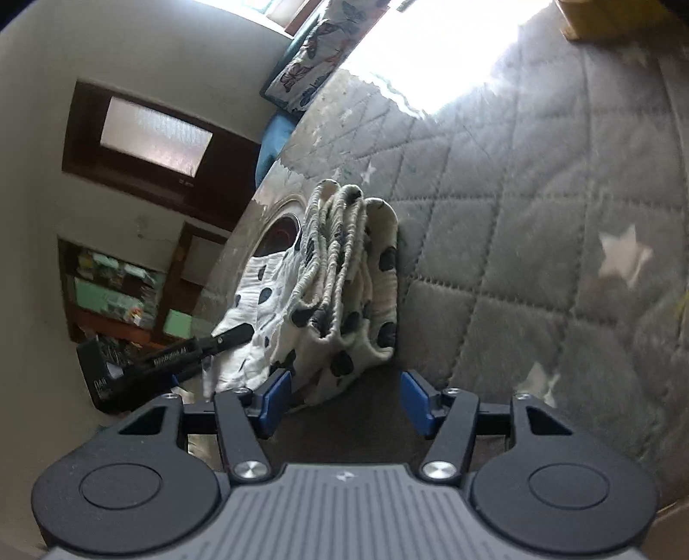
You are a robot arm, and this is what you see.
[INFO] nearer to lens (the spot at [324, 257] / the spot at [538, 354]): the spot at [538, 354]
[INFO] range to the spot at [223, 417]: 75 millimetres
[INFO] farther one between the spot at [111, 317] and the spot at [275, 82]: the spot at [111, 317]
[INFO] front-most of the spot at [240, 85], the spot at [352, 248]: the spot at [352, 248]
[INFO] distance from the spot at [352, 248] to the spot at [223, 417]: 124 millimetres
